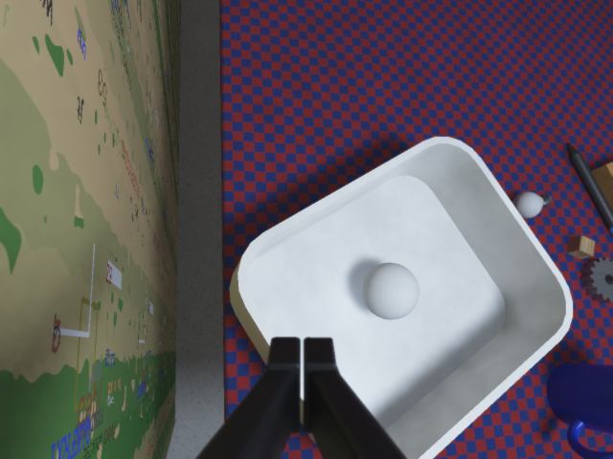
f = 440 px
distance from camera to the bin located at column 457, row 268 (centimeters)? 49.2
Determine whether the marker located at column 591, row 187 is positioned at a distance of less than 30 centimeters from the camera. No
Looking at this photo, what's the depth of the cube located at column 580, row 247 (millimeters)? 521
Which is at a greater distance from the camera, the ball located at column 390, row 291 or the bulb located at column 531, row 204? bulb
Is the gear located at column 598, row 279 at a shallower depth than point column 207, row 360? Yes
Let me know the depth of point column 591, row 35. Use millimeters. 653
